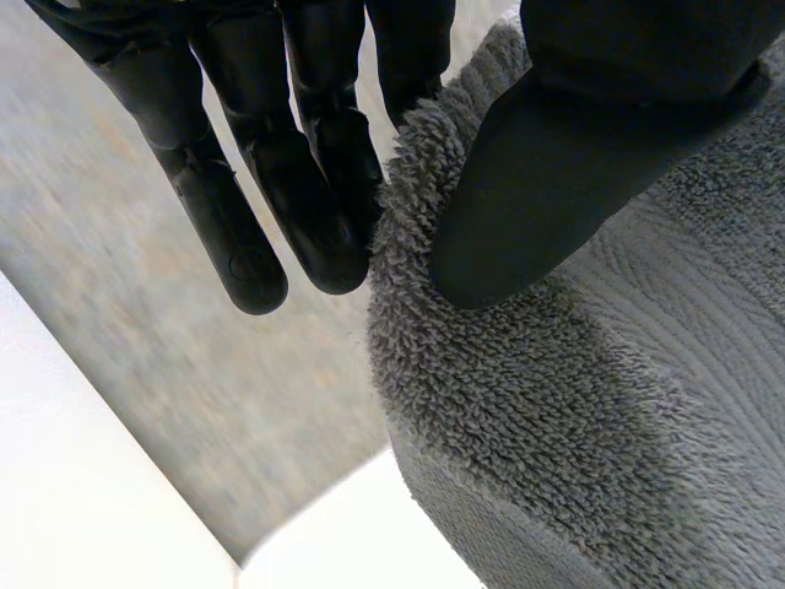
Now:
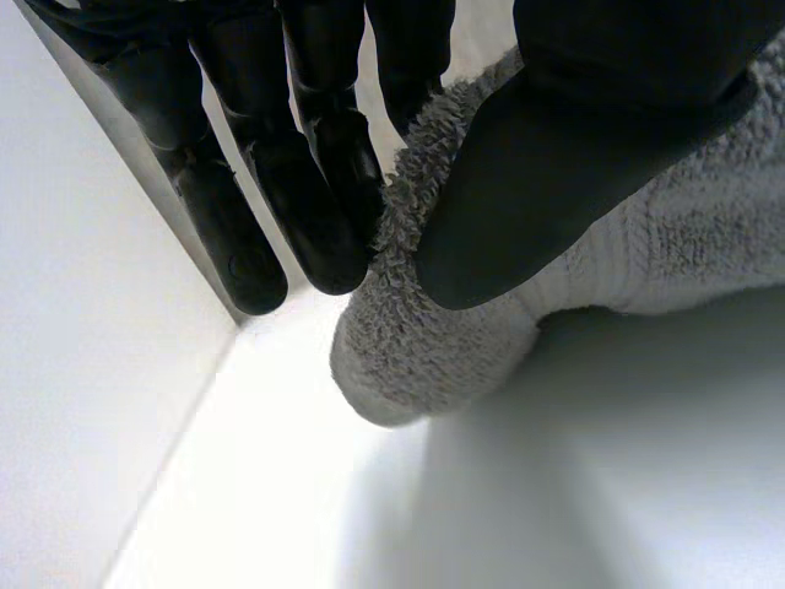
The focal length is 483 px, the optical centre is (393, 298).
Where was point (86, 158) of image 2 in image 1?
[88, 433]
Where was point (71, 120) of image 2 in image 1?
[73, 398]
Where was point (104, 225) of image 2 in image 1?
[109, 501]
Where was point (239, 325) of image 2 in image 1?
[238, 561]
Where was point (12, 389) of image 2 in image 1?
out of view
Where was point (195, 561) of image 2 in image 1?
out of view
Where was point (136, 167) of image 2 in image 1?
[131, 421]
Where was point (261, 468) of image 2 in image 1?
out of view
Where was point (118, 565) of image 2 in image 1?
out of view
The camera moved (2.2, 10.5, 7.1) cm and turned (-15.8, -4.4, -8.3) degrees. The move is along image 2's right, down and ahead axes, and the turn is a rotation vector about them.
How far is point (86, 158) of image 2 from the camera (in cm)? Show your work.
Same point in image 1: (88, 433)
Lens distortion: small
With the camera's turn undone = (88, 433) rotated by (15.8, 4.4, 8.3) degrees = (139, 255)
Disparity in y = 255 - 158 = 97 px
Pixels from centre = 255 - 298 = -43 px
Depth = (focal length × move down - pixels from centre × move ahead) / disparity = (483 × 10.5 - (-43) × 7.1) / 97 = (5071.5 - (-305.3)) / 97 = 5376.8 / 97 = 55.4 cm
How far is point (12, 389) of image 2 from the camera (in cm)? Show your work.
Same point in image 1: out of view, so can't triangulate
Depth by eye ≈ 34.1 cm
